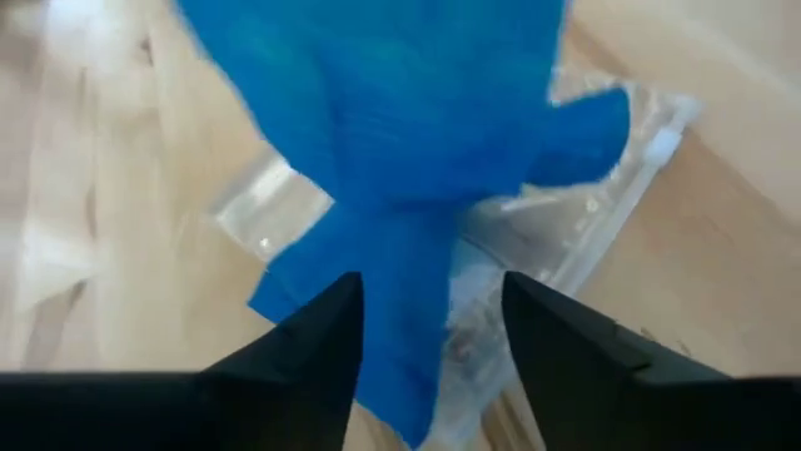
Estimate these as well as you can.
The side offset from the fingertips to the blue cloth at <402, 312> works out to 1 cm left.
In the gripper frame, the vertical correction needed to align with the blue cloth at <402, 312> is 3 cm down.
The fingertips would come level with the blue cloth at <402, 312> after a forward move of 3 cm.
